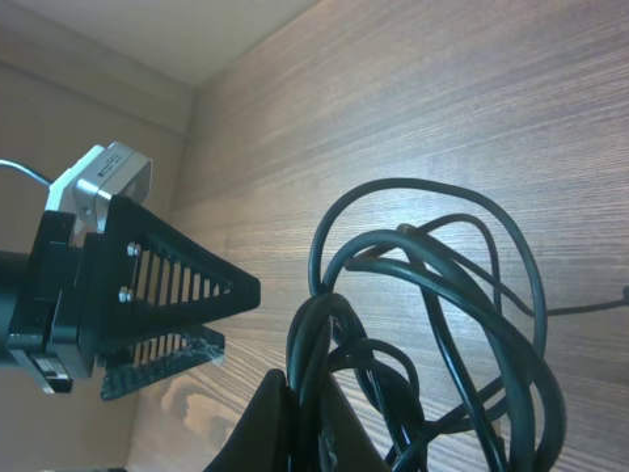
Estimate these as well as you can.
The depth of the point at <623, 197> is 29cm.
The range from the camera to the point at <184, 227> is 81cm.
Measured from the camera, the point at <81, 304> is 16cm away.
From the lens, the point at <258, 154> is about 66cm away.
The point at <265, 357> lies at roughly 54cm from the camera.
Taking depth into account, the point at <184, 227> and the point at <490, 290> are 62cm apart.
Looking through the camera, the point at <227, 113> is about 77cm away.
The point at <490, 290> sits 34cm from the camera.
